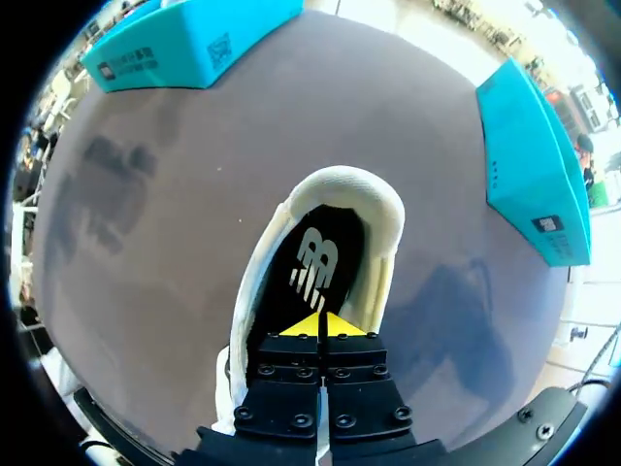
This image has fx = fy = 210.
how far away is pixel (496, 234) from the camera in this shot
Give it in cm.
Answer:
22.2 centimetres
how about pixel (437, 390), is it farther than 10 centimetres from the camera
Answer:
yes
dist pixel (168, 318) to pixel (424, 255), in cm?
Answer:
27.8 centimetres
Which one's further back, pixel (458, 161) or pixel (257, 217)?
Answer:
pixel (458, 161)
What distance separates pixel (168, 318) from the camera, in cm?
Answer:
15.4 centimetres
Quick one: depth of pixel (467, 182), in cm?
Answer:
21.9 centimetres
